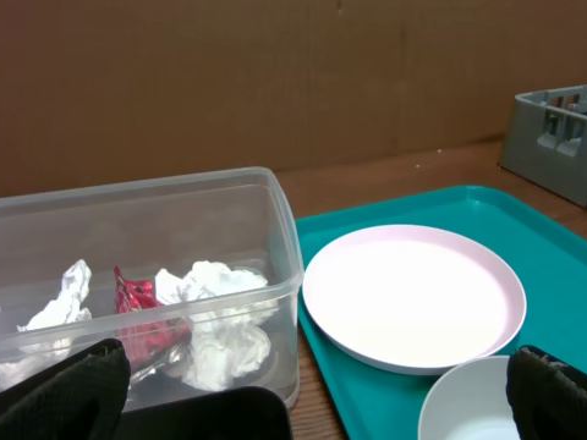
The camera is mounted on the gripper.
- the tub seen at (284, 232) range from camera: 11 in.
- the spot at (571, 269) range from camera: 14 in.
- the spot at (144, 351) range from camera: 9 in.
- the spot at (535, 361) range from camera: 3 in.
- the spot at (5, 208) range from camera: 14 in.
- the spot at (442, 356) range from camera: 11 in.
